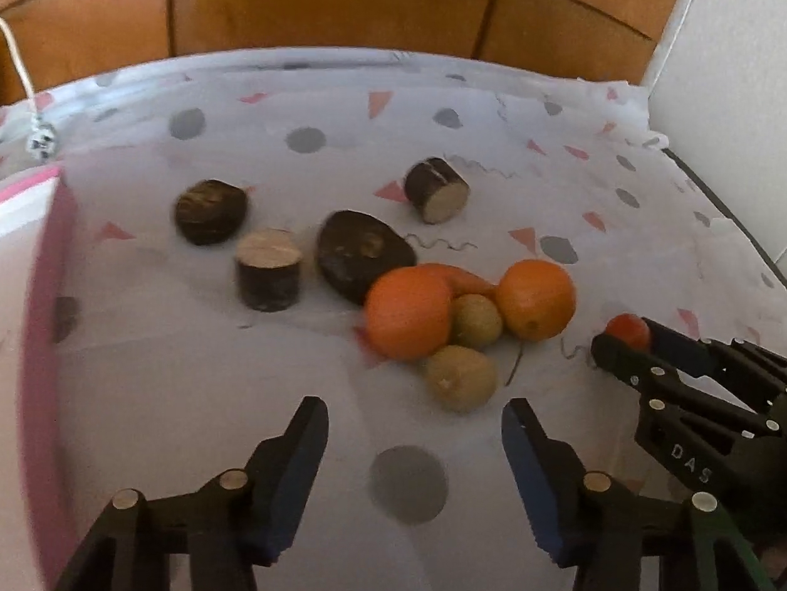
Q: At which pixel can you see the carrot, and how far away, in m?
A: <467, 280>, 0.188 m
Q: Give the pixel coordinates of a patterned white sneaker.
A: I don't see the patterned white sneaker anywhere in the frame.
